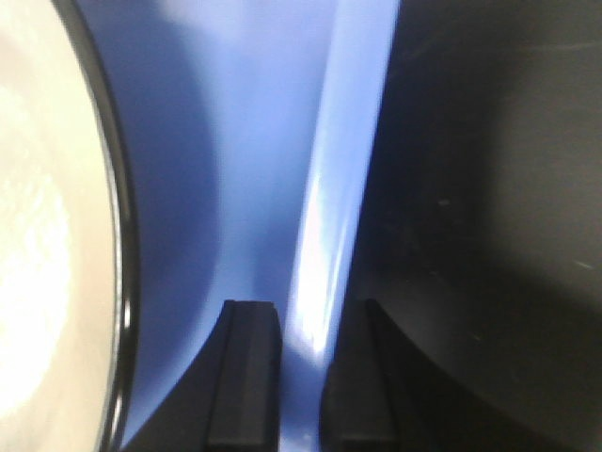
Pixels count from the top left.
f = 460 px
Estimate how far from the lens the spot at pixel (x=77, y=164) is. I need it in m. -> 0.129 metres
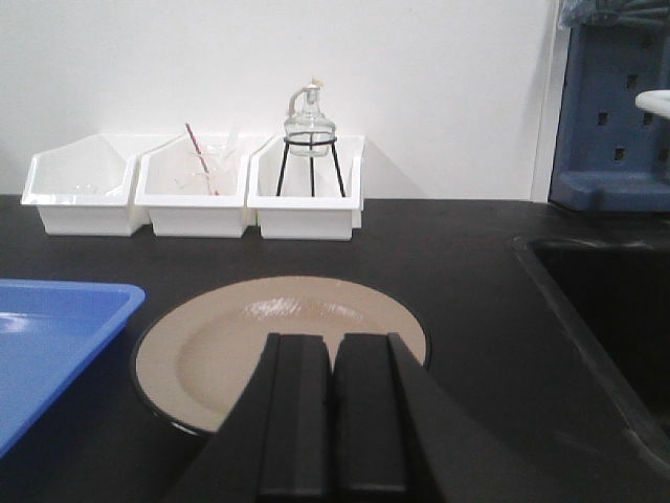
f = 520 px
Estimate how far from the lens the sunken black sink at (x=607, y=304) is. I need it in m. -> 0.687 metres
